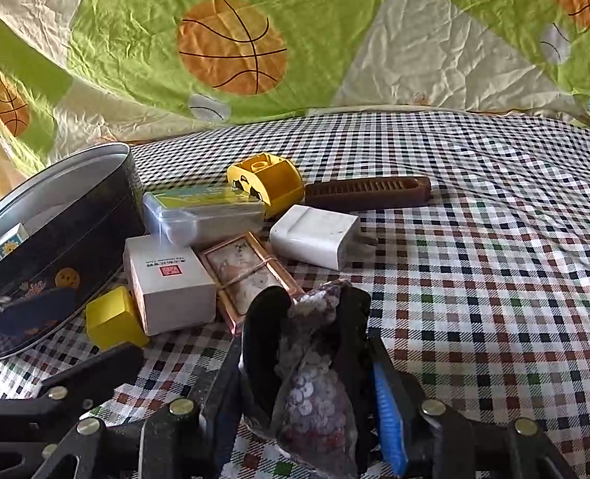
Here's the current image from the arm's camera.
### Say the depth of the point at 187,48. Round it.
39 cm.

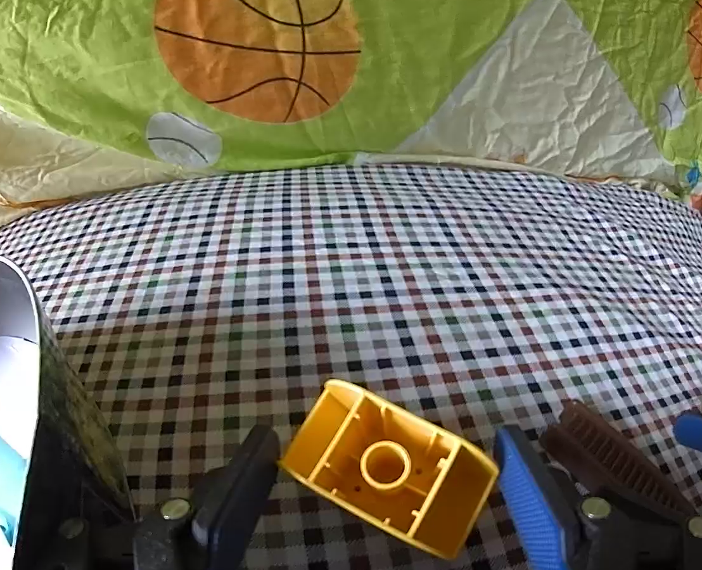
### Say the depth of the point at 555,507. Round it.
6 cm.

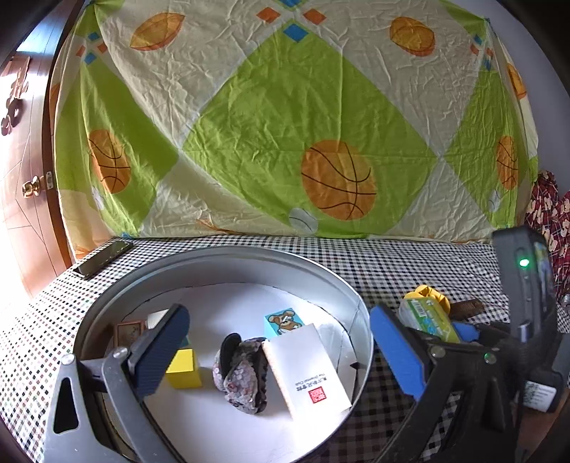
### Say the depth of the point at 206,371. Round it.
18 cm.

